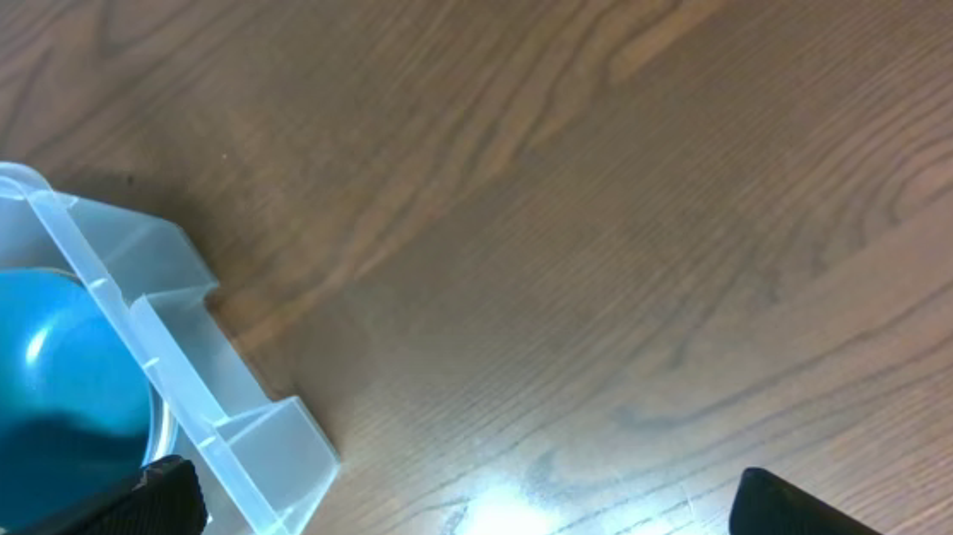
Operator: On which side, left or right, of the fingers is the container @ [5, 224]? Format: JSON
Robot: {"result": "left"}
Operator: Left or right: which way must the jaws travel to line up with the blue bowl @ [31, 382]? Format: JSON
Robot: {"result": "left"}
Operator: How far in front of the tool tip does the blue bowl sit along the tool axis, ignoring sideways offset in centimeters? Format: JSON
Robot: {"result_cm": 27.0}
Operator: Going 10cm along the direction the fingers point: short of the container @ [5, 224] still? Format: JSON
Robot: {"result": true}
